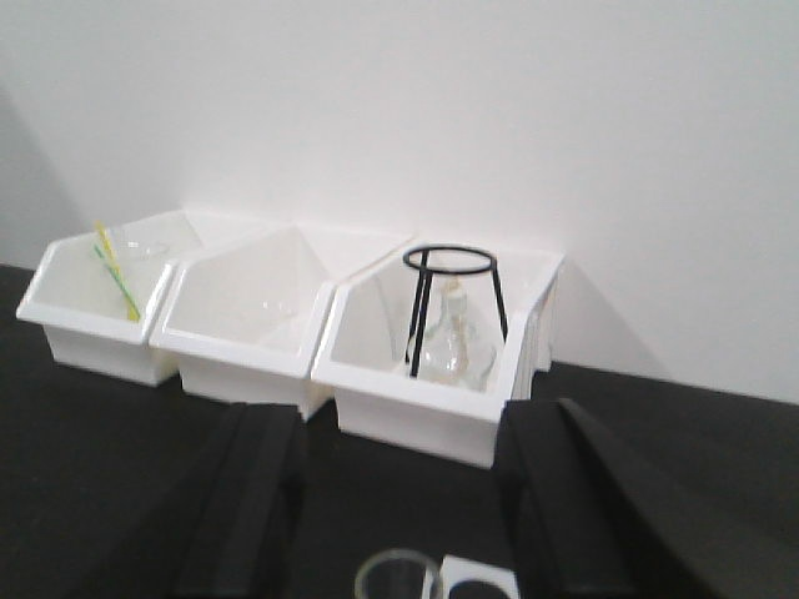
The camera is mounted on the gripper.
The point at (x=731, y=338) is 5.2 centimeters above the table.
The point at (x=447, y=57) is 29.9 centimeters above the table.
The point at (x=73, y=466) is 0.0 centimeters above the table.
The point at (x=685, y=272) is 11.0 centimeters above the table.
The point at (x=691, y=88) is 27.2 centimeters above the table.
